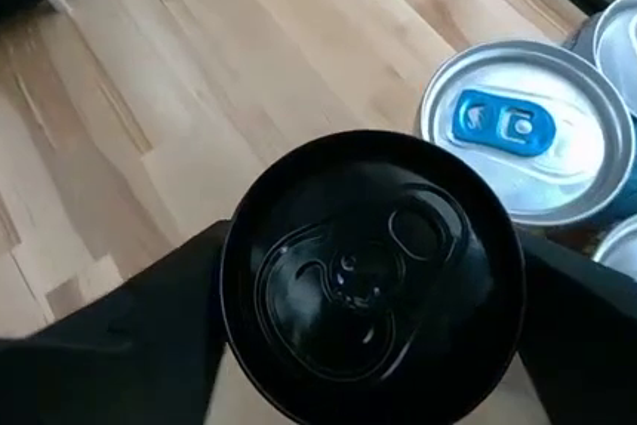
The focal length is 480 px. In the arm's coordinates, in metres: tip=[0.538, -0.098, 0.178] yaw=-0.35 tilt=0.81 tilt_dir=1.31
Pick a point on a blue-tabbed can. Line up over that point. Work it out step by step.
Blue-tabbed can: pixel (528, 147)
Where the gripper would land: (377, 239)
Gap right in the picture ≈ 0.038 m
Gap up in the picture ≈ 0.022 m
Picture right, in the arm's axes = (cos(yaw), sin(yaw)) = (cos(-0.35), sin(-0.35)) = (0.939, -0.343)
Picture up, in the arm's axes = (-sin(yaw), cos(yaw)) = (0.343, 0.939)
Move = gap right × picture right + gap up × picture up = 0.038 × (0.939, -0.343) + 0.022 × (0.343, 0.939) = (0.043, 0.008) m
Goal = tip + move = (0.538, -0.098) + (0.043, 0.008) = (0.581, -0.090) m
Length of the move = √(0.043² + 0.008²) = 0.044 m
Lined up to begin with (within 0.02 m)? 0.044 ≥ 0.02, so no
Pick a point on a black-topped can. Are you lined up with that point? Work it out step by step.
Black-topped can: pixel (363, 268)
Where the gripper would land: (377, 239)
Gap right in the picture ≈ -0.003 m
Gap up in the picture ≈ -0.011 m
Picture right, in the arm's axes = (cos(yaw), sin(yaw)) = (cos(-0.35), sin(-0.35)) = (0.939, -0.343)
Picture up, in the arm's axes = (-sin(yaw), cos(yaw)) = (0.343, 0.939)
Move = gap right × picture right + gap up × picture up = -0.003 × (0.939, -0.343) + (-0.011) × (0.343, 0.939) = (-0.007, -0.009) m
Goal = tip + move = (0.538, -0.098) + (-0.007, -0.009) = (0.531, -0.107) m
Length of the move = √((-0.007)² + (-0.009)²) = 0.011 m
Lined up (within 0.02 m)? 0.011 < 0.02, so yes
